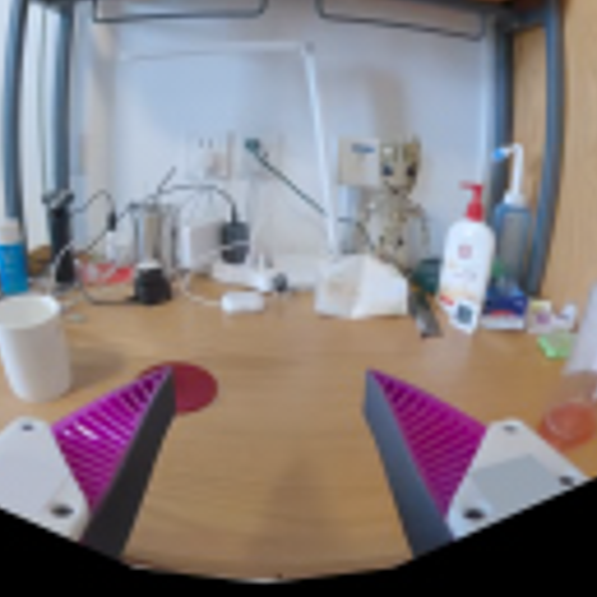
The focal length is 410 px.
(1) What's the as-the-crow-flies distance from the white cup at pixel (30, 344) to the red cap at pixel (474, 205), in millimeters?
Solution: approx. 558 mm
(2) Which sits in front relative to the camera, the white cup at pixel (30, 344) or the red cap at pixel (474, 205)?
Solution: the white cup
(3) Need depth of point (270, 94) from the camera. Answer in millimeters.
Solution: approx. 646 mm
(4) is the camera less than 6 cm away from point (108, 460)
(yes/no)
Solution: no
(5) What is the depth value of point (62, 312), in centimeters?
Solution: approx. 50.6 cm
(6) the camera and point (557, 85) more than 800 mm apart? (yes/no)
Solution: no
